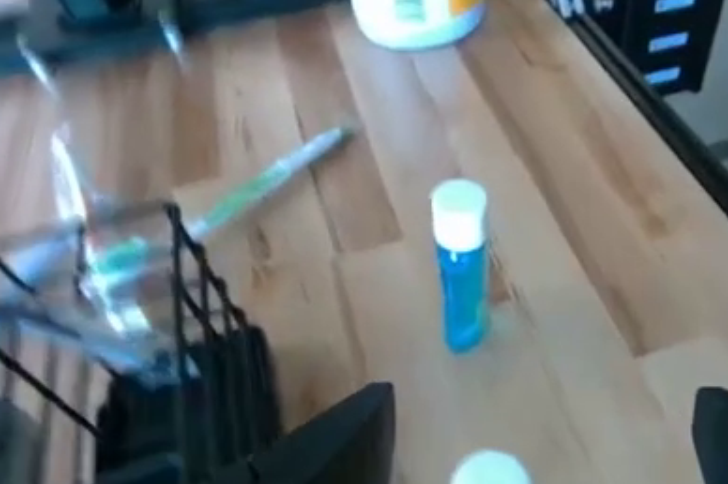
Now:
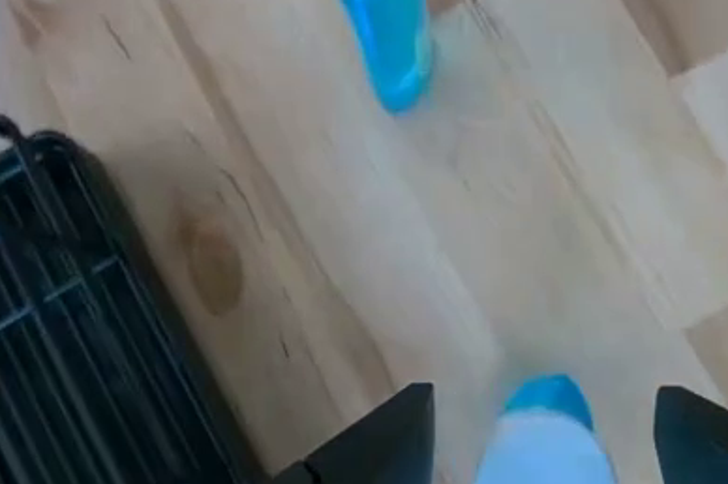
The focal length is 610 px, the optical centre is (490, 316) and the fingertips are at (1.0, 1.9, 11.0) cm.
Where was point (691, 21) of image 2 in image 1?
[652, 328]
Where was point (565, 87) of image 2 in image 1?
[566, 354]
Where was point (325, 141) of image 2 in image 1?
[409, 362]
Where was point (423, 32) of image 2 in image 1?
[482, 304]
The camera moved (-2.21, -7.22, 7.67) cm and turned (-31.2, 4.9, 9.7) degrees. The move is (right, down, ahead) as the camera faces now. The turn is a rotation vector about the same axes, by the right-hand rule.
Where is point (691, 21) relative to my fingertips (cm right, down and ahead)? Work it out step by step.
In image 1: (652, 328)
Lens distortion: small
Corrected for the turn = (652, 328) rotated by (31.2, -4.9, -9.7) degrees = (586, -62)
Disparity in x = 586 - 691 = -105 px
Pixels from centre = 586 - 490 = 96 px
Depth = (focal length × move right - pixels from centre × move ahead) / disparity = (610 × (-2.21) - 96 × 7.67) / (-105) = (-1348.1 - 736.32) / (-105) = -2084.42 / (-105) = 19.9 cm
Right of the camera = (x - centre x) × depth / focal length = (691 - 490) × 19.9 / 610 = 6.6 cm
Down from the camera = (y - centre y) × depth / focal length = (21 - 316) × 19.9 / 610 = -9.6 cm
From the fingertips = (right, down, depth) - fingertips = (6.6, -9.6, 19.9) - (1.0, 1.9, 11.0) = (5.6, -11.5, 8.9) cm
Between the fingers? no
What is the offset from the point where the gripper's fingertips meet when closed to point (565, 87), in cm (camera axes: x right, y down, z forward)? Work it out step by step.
In image 1: (566, 354)
Lens distortion: small
Corrected for the turn = (566, 354) rotated by (31.2, -4.9, -9.7) degrees = (494, -12)
Disparity in y = -12 - 87 = -99 px
Pixels from centre = -12 - 316 = -328 px
Depth = (focal length × move down - pixels from centre × move ahead) / disparity = (610 × (-7.22) - (-328) × 7.67) / (-99) = (-4404.2 - (-2515.76)) / (-99) = -1888.44 / (-99) = 19.1 cm
Right of the camera = (x - centre x) × depth / focal length = (565 - 490) × 19.1 / 610 = 2.3 cm
Down from the camera = (y - centre y) × depth / focal length = (87 - 316) × 19.1 / 610 = -7.2 cm
From the fingertips = (right, down, depth) - fingertips = (2.3, -7.2, 19.1) - (1.0, 1.9, 11.0) = (1.3, -9.1, 8.1) cm
Between the fingers? no
